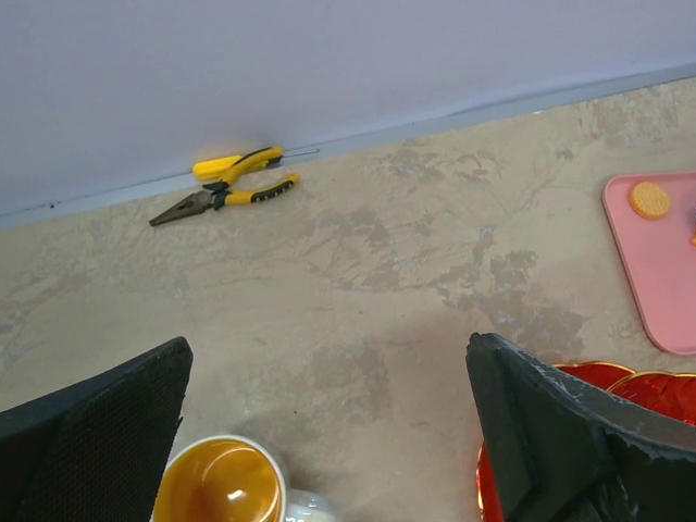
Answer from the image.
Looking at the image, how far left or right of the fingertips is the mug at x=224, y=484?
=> 11.1 cm left
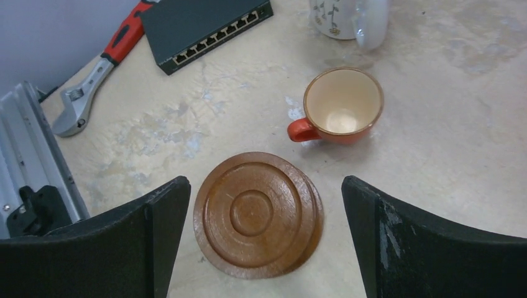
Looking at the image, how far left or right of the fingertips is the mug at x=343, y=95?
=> 6.4 cm right
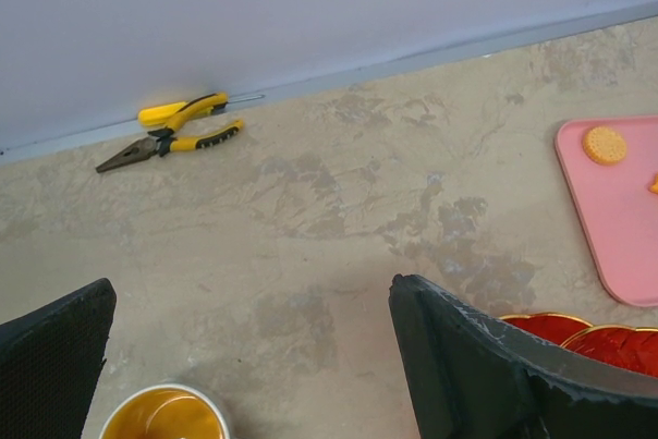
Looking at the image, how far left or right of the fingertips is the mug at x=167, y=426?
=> 9.3 cm left
